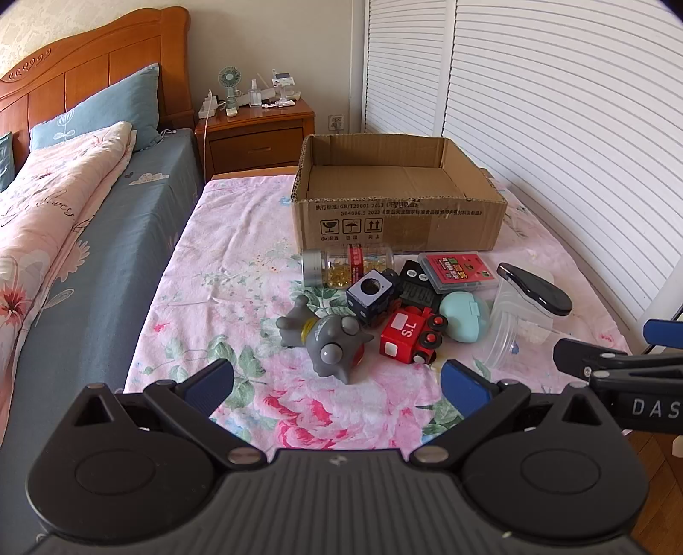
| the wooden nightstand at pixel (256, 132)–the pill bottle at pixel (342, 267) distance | 102.9 cm |
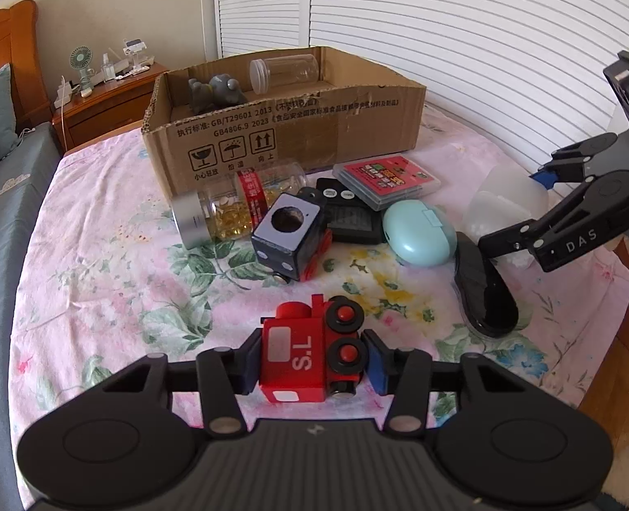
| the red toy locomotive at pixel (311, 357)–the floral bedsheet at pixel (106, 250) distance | 19.3 cm |
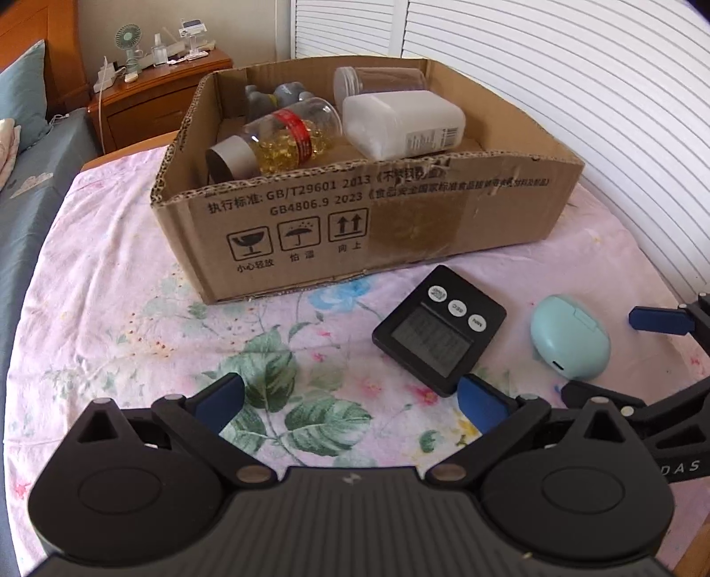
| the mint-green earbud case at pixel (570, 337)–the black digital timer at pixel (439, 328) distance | 7.8 cm |
